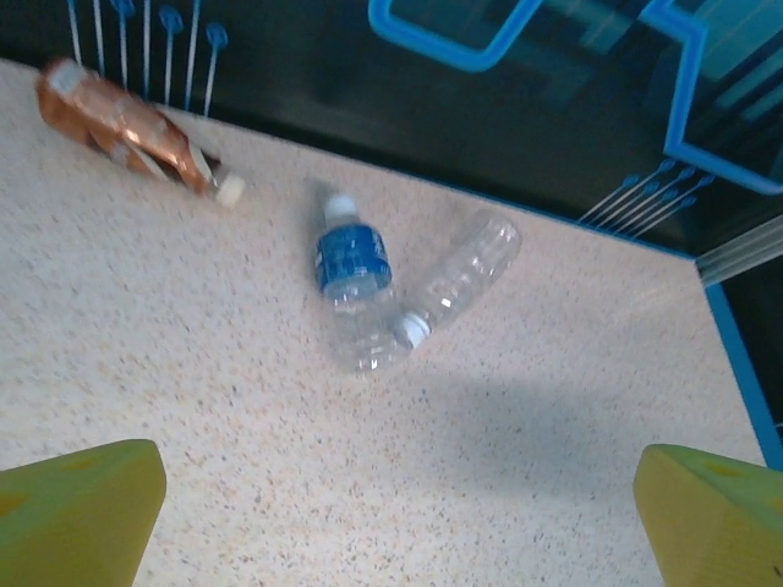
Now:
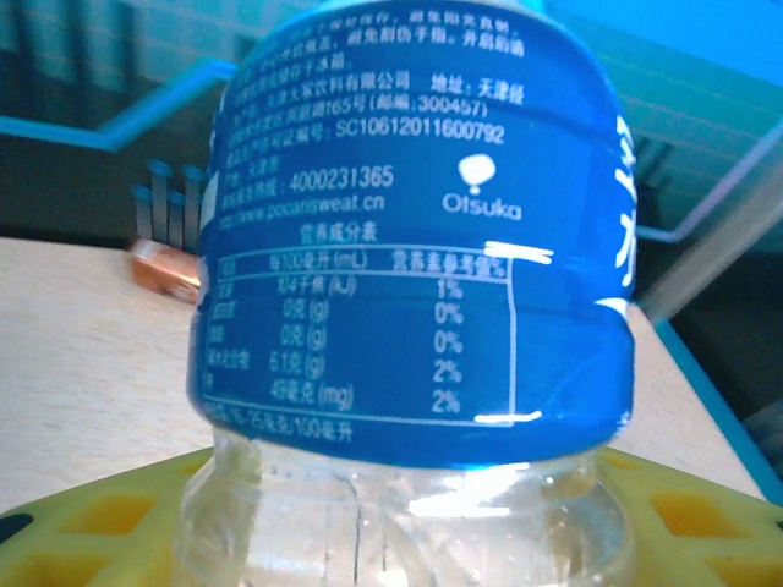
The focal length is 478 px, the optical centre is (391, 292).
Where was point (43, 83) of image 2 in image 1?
out of view
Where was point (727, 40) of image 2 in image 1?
out of view
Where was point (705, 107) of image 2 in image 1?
out of view
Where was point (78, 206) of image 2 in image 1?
out of view
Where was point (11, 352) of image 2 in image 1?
out of view
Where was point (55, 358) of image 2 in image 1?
out of view
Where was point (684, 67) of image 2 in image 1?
out of view
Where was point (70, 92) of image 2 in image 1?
out of view
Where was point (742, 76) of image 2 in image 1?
out of view
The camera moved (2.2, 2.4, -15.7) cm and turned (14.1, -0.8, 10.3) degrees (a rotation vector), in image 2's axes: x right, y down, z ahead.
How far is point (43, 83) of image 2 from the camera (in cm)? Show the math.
Same point in image 1: out of view, so can't triangulate
Depth by eye ≈ 46.3 cm
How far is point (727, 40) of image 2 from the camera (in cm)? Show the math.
Same point in image 1: out of view, so can't triangulate
Depth by eye ≈ 55.7 cm
